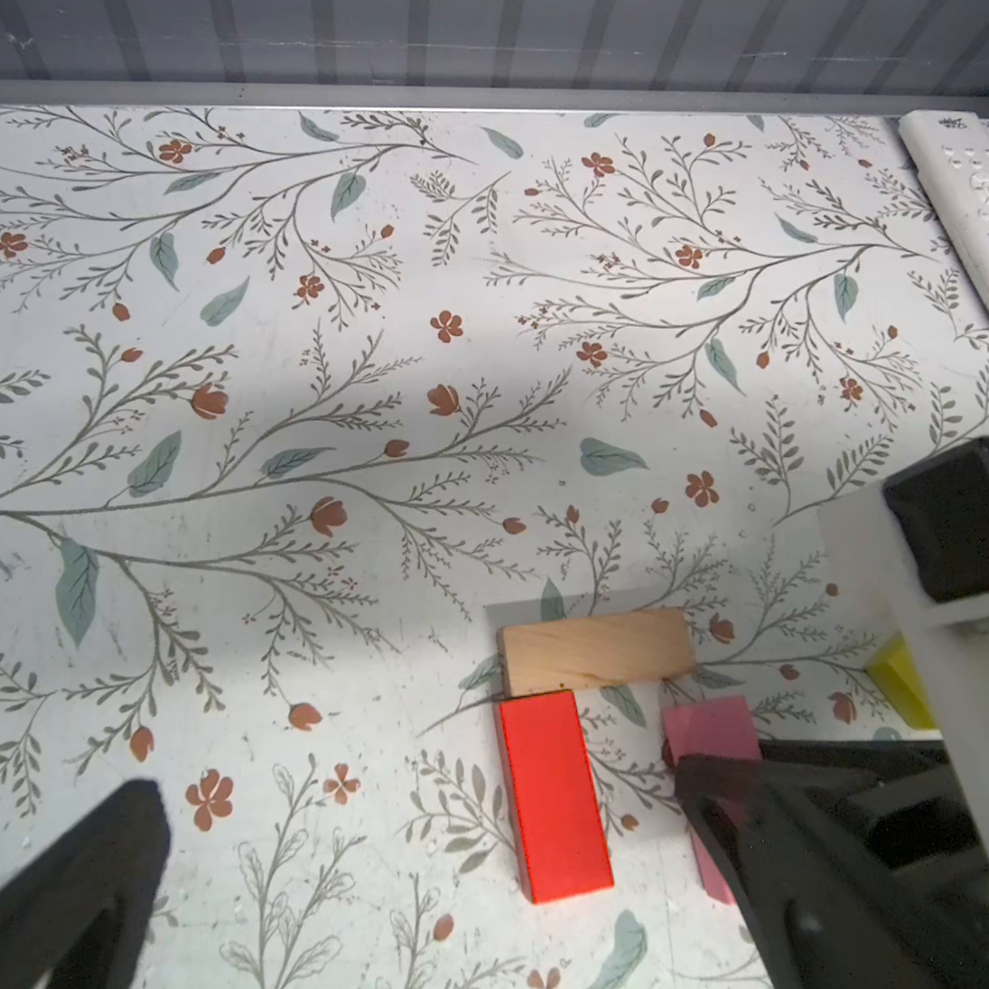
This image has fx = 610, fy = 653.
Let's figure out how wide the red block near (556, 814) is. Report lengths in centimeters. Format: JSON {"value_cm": 2.9}
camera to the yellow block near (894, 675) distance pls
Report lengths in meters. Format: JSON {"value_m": 0.251}
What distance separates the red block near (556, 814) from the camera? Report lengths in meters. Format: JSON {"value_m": 0.211}
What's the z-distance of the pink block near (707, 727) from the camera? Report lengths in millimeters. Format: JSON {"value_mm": 220}
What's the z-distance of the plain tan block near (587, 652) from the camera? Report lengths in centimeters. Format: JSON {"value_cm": 23.5}
